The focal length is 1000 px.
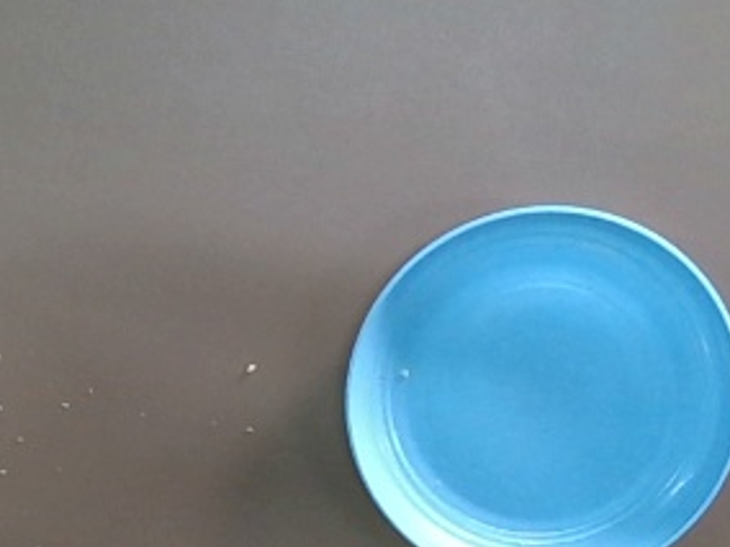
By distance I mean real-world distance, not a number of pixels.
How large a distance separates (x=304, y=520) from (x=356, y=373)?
9.6 centimetres

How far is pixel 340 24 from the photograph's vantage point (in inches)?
19.66

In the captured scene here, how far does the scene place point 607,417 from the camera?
511mm

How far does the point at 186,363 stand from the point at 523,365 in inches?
6.92

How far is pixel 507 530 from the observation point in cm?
51.9

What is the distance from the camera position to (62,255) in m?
0.519

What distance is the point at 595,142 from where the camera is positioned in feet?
1.646

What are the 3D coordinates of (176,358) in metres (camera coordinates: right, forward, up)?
(-0.100, 0.524, -0.045)

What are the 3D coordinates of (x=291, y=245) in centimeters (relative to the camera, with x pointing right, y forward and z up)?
(-3.7, 51.4, 1.3)

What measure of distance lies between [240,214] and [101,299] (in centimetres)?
8.6

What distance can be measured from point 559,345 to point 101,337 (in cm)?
23.8

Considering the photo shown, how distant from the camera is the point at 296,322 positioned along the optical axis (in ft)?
1.702

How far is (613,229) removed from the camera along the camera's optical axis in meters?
0.485

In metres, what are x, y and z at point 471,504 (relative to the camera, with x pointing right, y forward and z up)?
(0.057, 0.521, -0.123)

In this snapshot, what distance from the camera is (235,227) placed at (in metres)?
0.514

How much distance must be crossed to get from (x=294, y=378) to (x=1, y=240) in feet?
0.549

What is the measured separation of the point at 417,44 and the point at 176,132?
0.126m

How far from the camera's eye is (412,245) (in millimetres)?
512

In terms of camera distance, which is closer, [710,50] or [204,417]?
[710,50]
